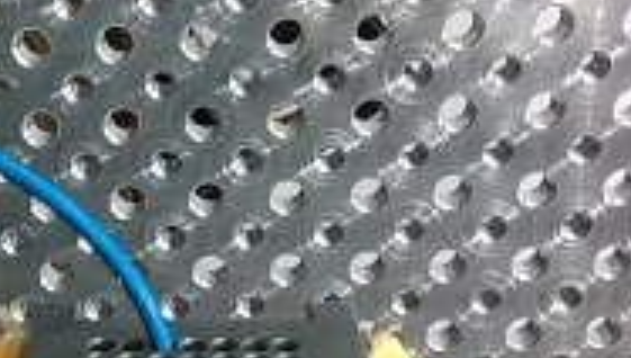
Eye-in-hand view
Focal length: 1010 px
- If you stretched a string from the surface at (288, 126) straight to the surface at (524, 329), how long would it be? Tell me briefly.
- Just about 8.5 cm.
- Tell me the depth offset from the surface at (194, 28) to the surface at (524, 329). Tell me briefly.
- 3.7 cm behind.
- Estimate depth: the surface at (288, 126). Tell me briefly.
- About 24.9 cm from the camera.
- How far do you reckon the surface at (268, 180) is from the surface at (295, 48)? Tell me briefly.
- Close to 3.3 cm.
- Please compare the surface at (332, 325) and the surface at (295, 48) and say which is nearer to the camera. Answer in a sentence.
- That would be the surface at (332, 325).
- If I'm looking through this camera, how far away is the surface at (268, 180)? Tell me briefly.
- Close to 25.3 cm.
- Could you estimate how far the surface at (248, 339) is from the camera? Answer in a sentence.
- The depth is 12.9 cm.
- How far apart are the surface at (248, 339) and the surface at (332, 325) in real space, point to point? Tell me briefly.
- Roughly 1.1 cm in a straight line.
